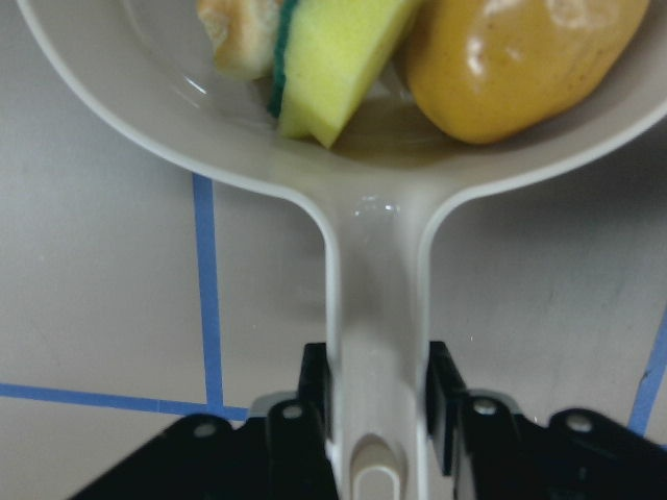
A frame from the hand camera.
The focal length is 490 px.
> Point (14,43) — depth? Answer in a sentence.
The distance from the camera to point (14,43) is 22.0 cm.
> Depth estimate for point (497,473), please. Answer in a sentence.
Relative to the camera, point (497,473) sits at a depth of 8.0 cm.
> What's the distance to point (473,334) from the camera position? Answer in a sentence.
The distance between the lens and point (473,334) is 25.4 cm.
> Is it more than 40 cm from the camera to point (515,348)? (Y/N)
N
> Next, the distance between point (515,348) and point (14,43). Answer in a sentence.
The distance separating point (515,348) and point (14,43) is roughly 28.3 cm.
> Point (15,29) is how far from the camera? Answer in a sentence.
Looking through the camera, point (15,29) is about 21.8 cm away.
